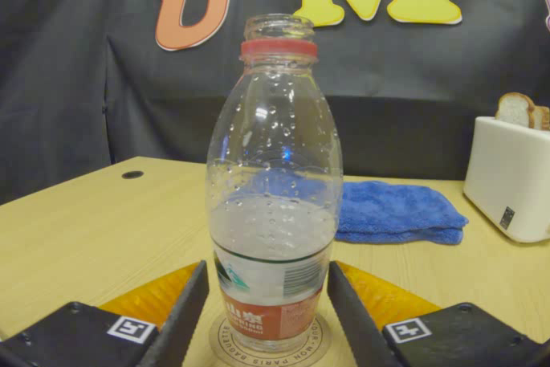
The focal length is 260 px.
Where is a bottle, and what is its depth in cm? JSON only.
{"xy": [274, 178], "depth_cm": 10.2}
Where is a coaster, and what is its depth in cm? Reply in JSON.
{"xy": [259, 363], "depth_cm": 12.8}
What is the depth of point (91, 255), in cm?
25.0
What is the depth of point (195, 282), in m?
0.122
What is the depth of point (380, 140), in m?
0.504
